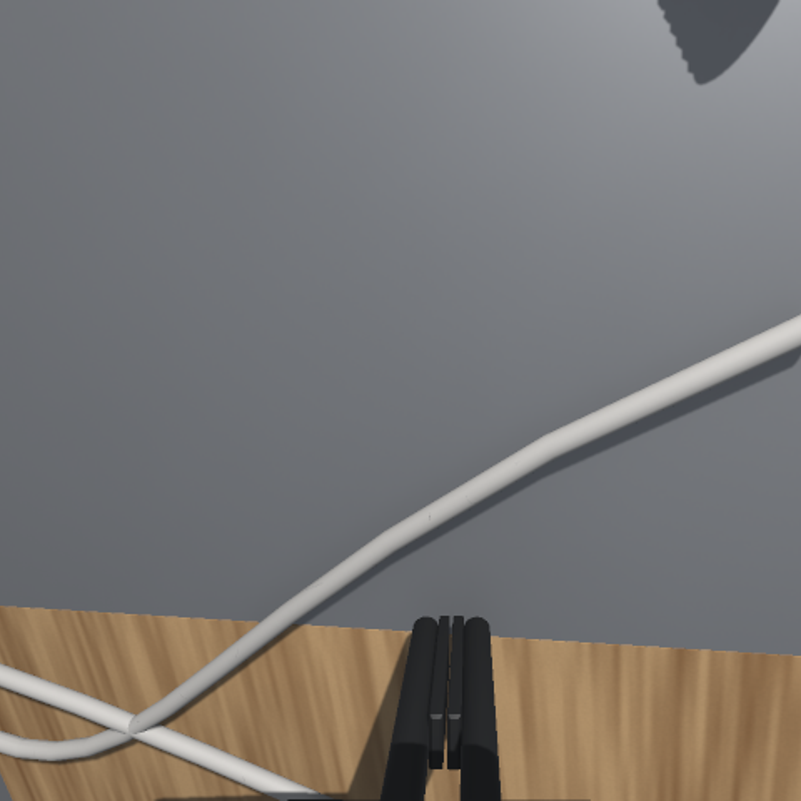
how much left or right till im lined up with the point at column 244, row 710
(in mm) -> 54 mm to the left
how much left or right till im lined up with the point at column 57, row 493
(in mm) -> 93 mm to the left
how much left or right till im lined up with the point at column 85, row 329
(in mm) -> 76 mm to the left
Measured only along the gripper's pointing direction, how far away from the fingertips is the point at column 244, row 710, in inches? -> 1 in
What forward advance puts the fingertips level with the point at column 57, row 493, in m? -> 0.02 m
